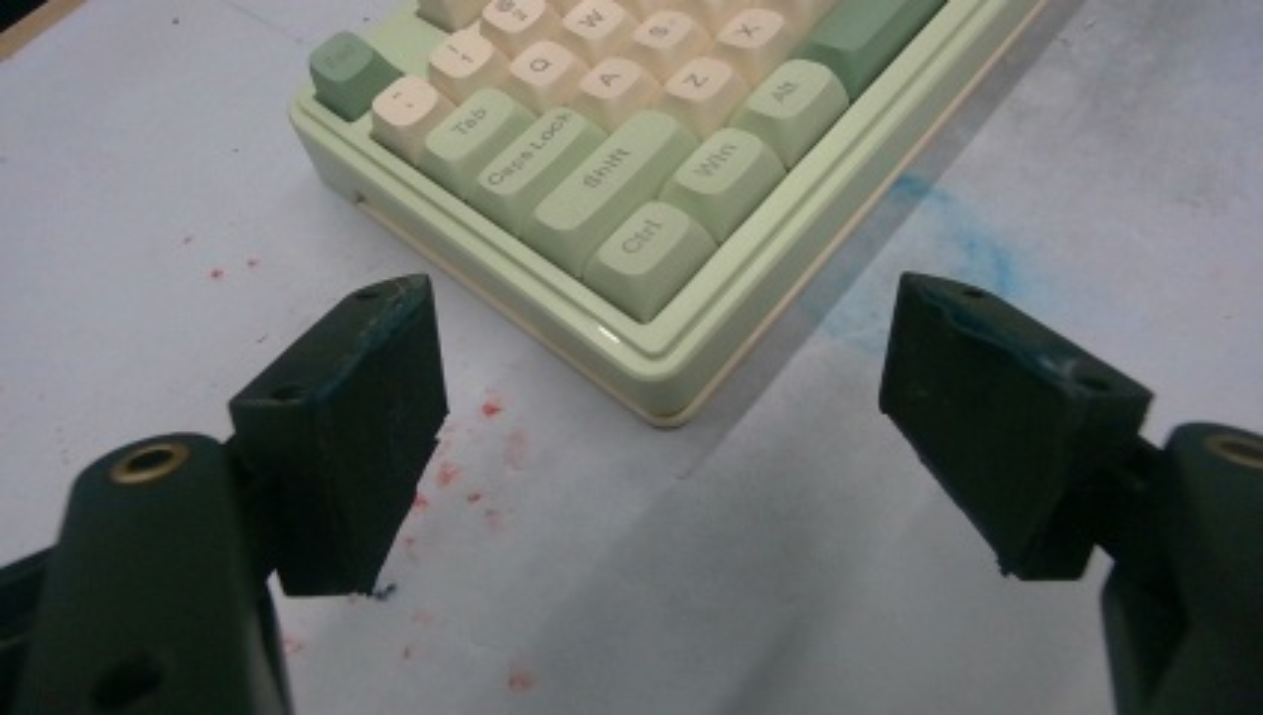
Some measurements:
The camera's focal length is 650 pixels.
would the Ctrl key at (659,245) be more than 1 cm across Yep.
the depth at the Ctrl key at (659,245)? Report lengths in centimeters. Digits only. 12.5
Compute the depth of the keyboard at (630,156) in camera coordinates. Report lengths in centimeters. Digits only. 13.7
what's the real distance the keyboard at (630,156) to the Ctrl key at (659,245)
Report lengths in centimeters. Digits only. 2.5
